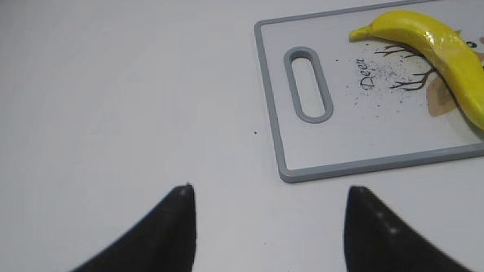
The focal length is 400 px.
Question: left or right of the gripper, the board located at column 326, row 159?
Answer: Right.

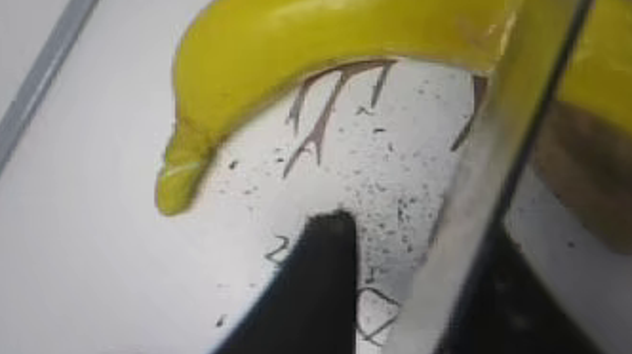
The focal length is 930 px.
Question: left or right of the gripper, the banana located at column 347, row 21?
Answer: Left.

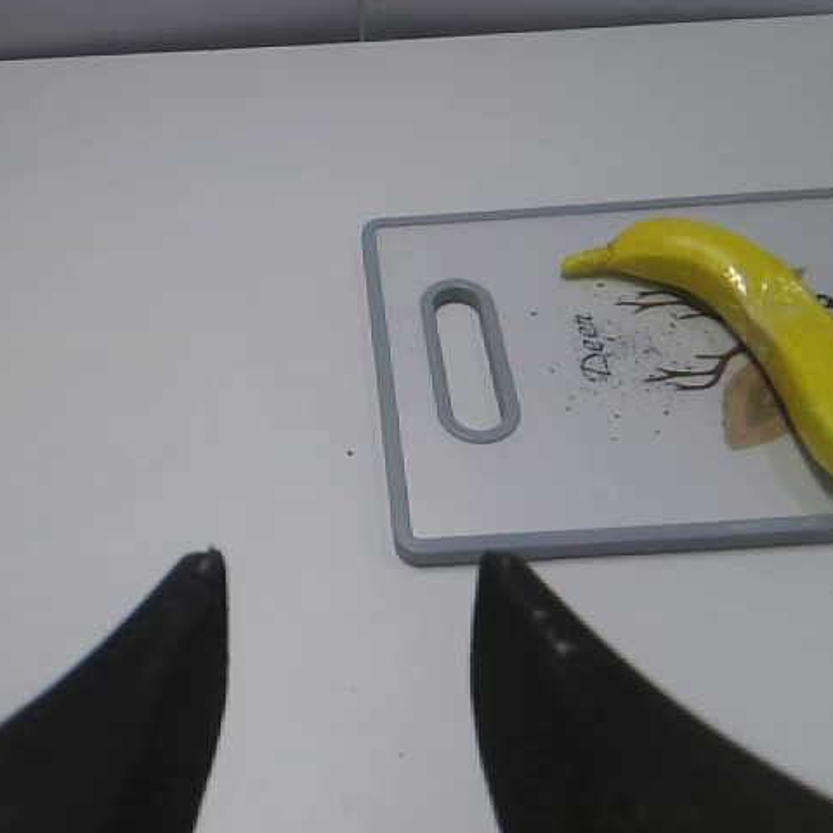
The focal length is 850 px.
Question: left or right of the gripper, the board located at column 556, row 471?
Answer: Right.

